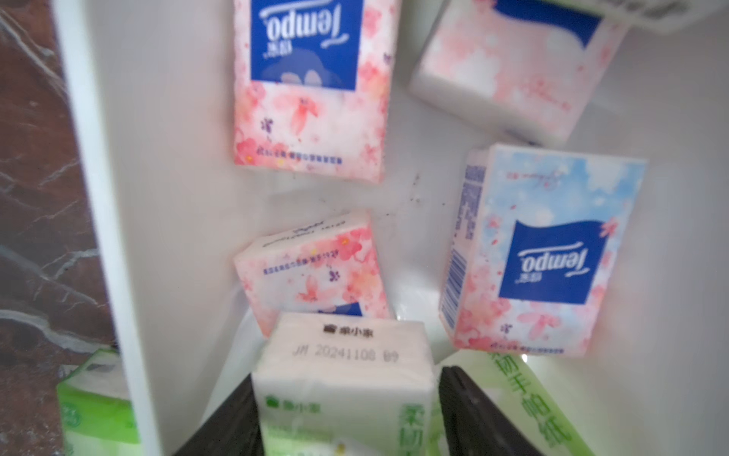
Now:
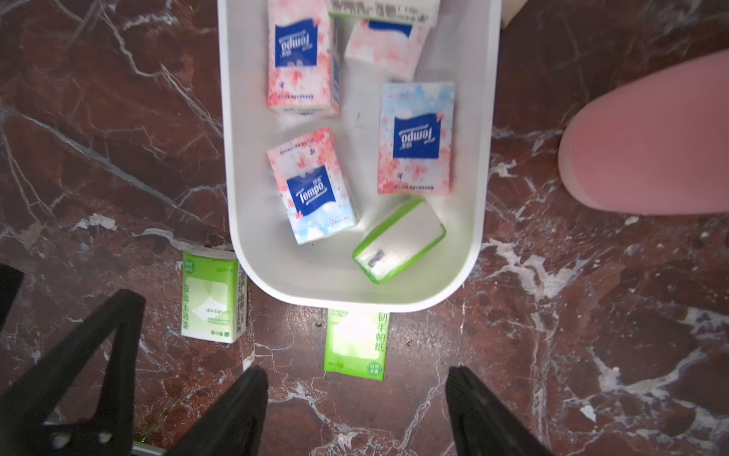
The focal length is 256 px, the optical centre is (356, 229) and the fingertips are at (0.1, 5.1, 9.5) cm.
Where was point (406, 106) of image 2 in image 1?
[545, 200]
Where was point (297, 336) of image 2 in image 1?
out of view
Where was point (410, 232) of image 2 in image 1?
out of view
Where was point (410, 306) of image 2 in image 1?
out of view
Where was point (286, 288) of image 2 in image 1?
out of view
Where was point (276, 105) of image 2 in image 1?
[254, 166]
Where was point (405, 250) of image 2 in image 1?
out of view
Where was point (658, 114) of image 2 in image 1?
out of view
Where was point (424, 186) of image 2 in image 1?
[547, 349]
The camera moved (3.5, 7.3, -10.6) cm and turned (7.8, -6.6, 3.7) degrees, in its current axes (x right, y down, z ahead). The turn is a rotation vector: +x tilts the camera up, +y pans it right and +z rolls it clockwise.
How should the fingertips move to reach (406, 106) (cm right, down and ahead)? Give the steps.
Same point in image 1: (545, 200)
Lens distortion: small
Corrected for the turn = (545, 200) rotated by (-7.8, 6.6, -3.7) degrees = (591, 220)
Shift in x = 591 − 406 = 185 px
Pixels from centre = 591 − 356 = 235 px
Depth = (focal length × move right − pixels from centre × move ahead) ÷ shift = (256 × 3.5 − 235 × (-10.6)) ÷ 185 = (896 − (-2491)) ÷ 185 = 3387 ÷ 185 = 18.3 cm
Right of the camera ≈ 3.6 cm
Down from the camera ≈ -8.2 cm
From the fingertips = (right, down, depth) − fingertips = (3.6, -8.2, 18.3) − (0.1, 5.1, 9.5) = (3.5, -13.3, 8.8) cm
If I closed now, would that point be between the fingertips? no
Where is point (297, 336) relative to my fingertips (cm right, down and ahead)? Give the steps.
Same point in image 1: out of view, so can't triangulate
Depth ≈ 25.3 cm
Right of the camera ≈ -5.7 cm
Down from the camera ≈ 9.9 cm
From the fingertips = (right, down, depth) − fingertips = (-5.7, 9.9, 25.3) − (0.1, 5.1, 9.5) = (-5.8, 4.8, 15.8) cm
If I closed now, would that point be between the fingertips? no
